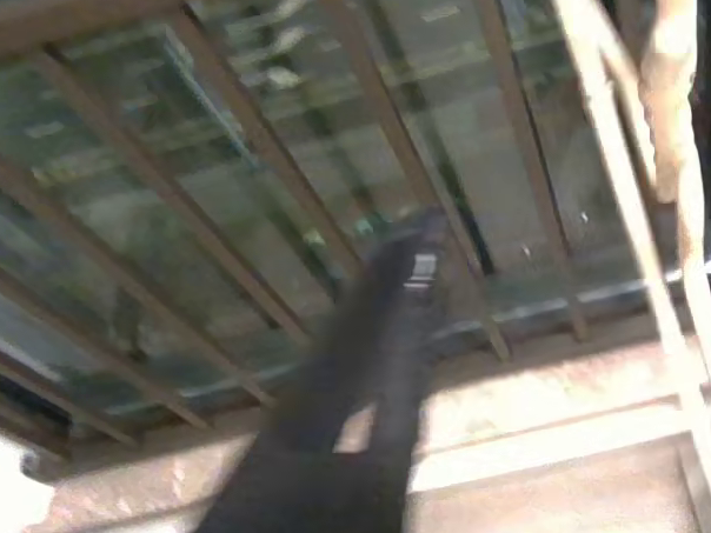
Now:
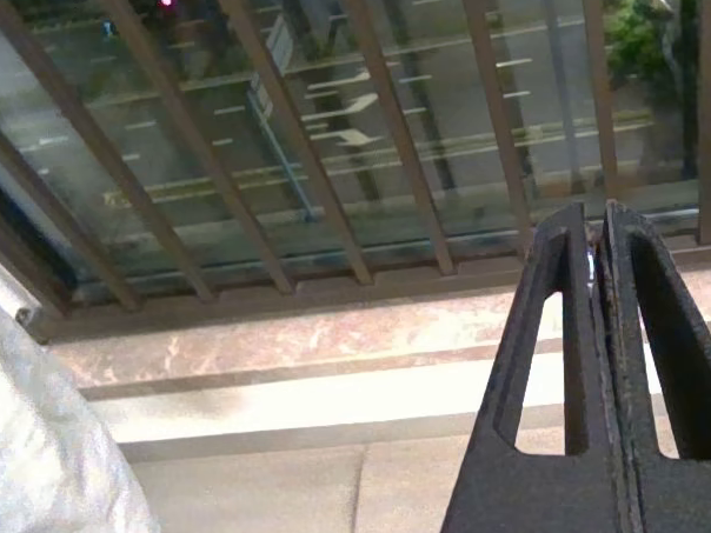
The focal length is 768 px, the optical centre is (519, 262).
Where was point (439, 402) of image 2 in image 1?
[435, 476]
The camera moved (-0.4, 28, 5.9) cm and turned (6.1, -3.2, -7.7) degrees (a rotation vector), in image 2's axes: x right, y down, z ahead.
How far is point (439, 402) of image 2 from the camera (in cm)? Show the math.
Same point in image 1: (435, 476)
Lens distortion: small
Corrected for the turn = (435, 476) rotated by (-6.1, 3.2, 7.7) degrees = (442, 555)
Parallax in y = 555 - 402 = 153 px
Pixels from centre = 555 - 262 = 293 px
Depth = (focal length · move down - pixels from centre · move ahead) / parallax = (768 · 28 - 293 · 5.9) / 153 = (21504 - 1728.7) / 153 = 19775.3 / 153 = 129.3 cm
